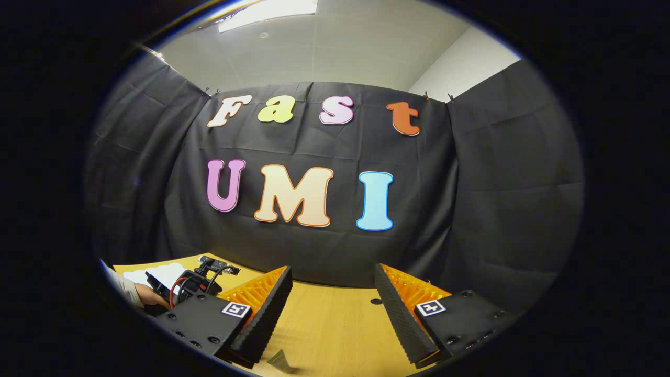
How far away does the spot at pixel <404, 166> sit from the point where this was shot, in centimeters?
approx. 80.9 cm

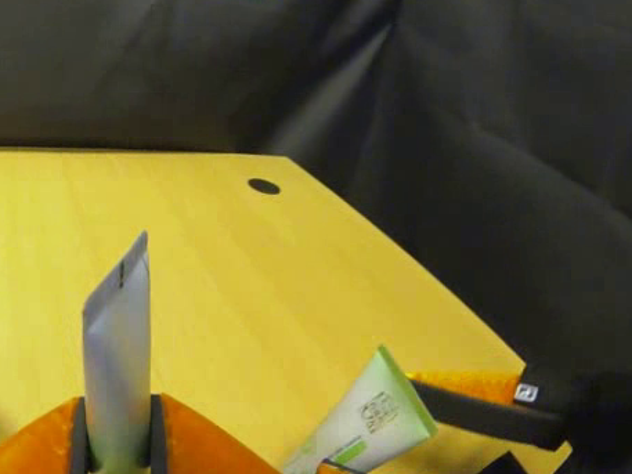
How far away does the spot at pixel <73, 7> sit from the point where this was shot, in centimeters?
approx. 43.7 cm

